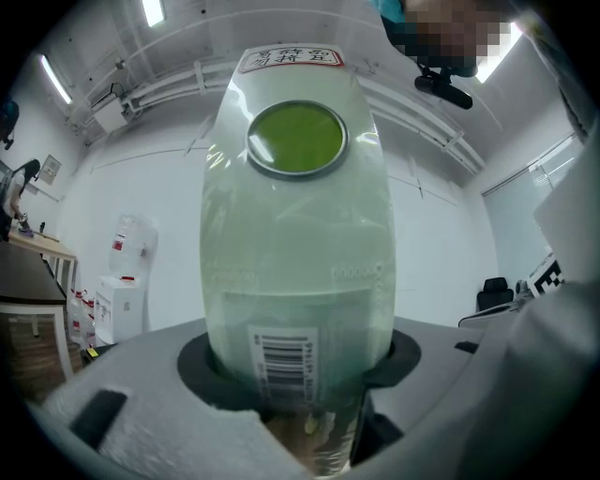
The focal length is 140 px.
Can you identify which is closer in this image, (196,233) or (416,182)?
(196,233)

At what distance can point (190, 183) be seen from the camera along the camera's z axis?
0.960 metres

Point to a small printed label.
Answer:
(288,57)

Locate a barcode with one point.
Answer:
(278,361)

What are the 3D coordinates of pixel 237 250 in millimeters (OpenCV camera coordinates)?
(-32, 6, 67)

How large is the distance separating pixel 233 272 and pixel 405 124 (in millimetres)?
2039

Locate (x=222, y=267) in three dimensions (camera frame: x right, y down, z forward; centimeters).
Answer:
(-4.1, 1.5, 6.7)

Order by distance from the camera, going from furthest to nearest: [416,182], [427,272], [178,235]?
[416,182] > [427,272] > [178,235]

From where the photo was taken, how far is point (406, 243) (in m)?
1.037

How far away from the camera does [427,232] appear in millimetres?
1097

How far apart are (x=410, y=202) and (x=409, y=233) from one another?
34.4 centimetres

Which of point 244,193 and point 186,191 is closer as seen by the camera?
point 244,193

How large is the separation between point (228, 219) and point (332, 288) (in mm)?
62

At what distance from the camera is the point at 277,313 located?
0.064 m

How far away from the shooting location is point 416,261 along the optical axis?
1005mm

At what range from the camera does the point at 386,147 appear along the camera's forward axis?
4.527 feet

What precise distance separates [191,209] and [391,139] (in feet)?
7.756

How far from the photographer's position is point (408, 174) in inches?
50.35

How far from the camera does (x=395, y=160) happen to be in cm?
132.6
